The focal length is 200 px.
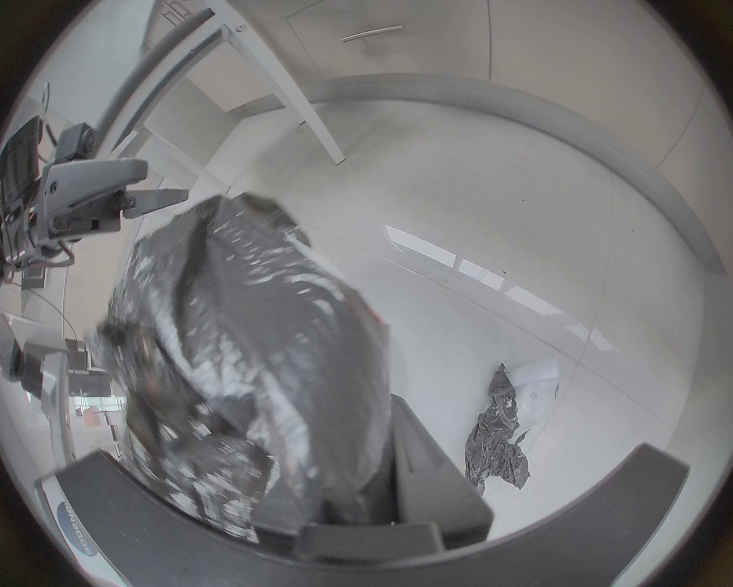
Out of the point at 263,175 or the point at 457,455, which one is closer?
the point at 457,455

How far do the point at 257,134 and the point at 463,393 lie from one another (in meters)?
1.108

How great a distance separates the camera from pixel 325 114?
0.507 m

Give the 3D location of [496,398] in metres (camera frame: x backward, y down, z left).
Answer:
(-0.212, 0.137, -0.170)

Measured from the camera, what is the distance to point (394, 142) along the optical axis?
0.390 metres

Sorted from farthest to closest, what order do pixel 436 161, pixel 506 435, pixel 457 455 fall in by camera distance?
pixel 436 161
pixel 457 455
pixel 506 435

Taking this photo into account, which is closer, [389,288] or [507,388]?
[507,388]

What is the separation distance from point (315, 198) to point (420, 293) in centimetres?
32.3

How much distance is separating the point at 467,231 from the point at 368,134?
0.361 meters

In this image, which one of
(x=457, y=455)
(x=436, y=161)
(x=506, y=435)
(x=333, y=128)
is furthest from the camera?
(x=333, y=128)

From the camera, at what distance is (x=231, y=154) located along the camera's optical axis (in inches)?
26.83

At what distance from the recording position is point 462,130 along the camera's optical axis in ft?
1.119

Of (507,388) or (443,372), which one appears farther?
(443,372)

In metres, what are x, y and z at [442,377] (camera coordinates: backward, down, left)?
(-0.276, 0.128, -0.115)

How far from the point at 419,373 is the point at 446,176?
0.360m

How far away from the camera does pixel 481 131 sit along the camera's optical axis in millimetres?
326

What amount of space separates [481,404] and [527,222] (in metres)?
0.306

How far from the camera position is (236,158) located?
651mm

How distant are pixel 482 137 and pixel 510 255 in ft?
0.922

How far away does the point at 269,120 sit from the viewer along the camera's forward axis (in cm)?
64.1

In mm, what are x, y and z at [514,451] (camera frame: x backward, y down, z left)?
(-159, 187, -175)

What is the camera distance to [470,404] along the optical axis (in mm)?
254

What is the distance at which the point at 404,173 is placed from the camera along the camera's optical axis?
364 mm
